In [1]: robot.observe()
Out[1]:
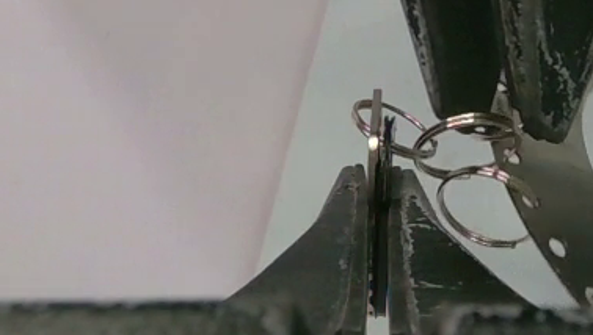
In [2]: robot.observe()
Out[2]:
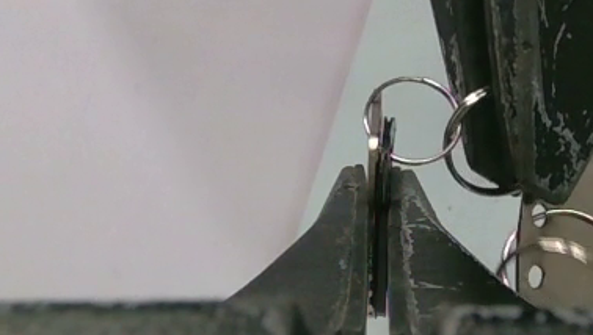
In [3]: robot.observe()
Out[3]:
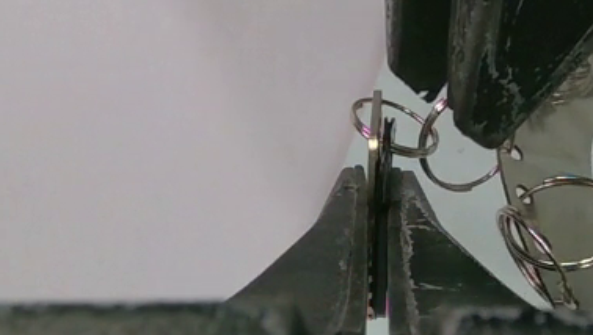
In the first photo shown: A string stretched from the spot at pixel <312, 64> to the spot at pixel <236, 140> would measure 12.7 centimetres.
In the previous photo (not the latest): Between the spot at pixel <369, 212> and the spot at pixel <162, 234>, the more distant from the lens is the spot at pixel <162, 234>.
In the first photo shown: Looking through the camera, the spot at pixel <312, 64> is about 79.4 centimetres away.
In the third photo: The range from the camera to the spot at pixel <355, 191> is 12.6 centimetres.
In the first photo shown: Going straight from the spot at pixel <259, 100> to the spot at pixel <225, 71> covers 5.2 centimetres.
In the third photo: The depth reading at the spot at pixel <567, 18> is 10.8 centimetres.
